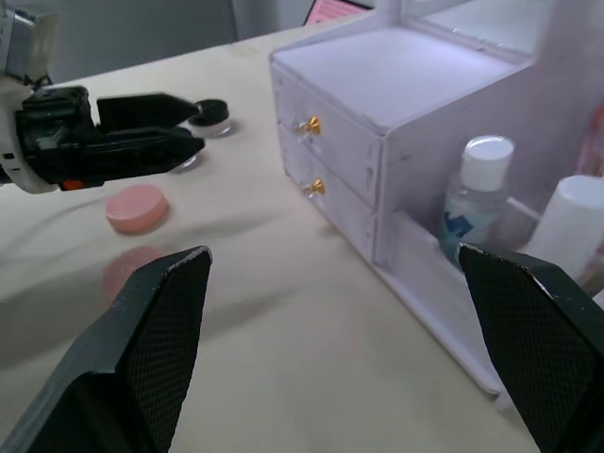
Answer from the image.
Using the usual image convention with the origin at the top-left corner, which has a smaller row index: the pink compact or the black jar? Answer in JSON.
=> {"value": "the black jar"}
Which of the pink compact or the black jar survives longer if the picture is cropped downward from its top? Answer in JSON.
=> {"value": "the pink compact"}
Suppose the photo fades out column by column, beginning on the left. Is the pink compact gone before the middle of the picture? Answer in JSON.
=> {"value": "yes"}
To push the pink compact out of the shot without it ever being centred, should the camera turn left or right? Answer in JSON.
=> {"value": "right"}
